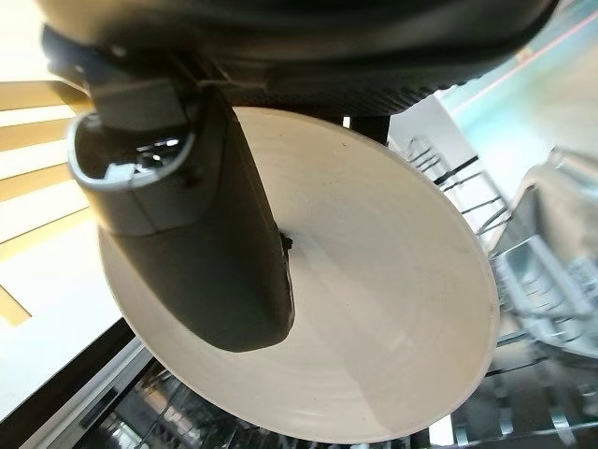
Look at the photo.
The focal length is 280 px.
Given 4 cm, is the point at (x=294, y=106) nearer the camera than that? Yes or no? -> No
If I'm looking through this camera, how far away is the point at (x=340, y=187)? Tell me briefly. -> Approximately 9.9 cm.
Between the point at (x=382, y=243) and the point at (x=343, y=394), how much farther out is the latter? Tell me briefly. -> Depth difference is 4.3 cm.
